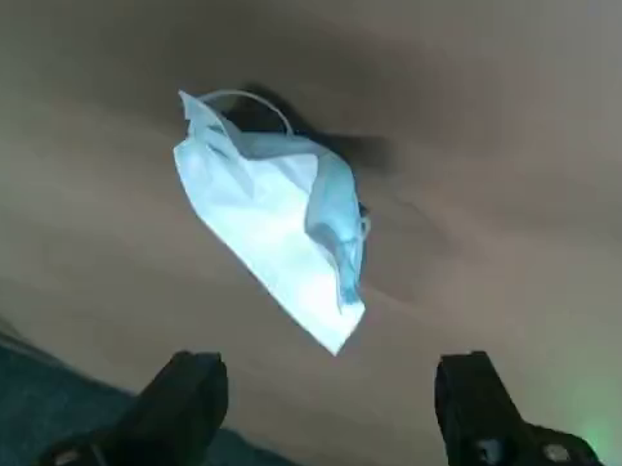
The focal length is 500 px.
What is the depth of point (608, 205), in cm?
26.1
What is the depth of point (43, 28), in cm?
29.0
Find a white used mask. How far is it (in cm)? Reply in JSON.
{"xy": [276, 196], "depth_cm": 27.4}
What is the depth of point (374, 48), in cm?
23.9
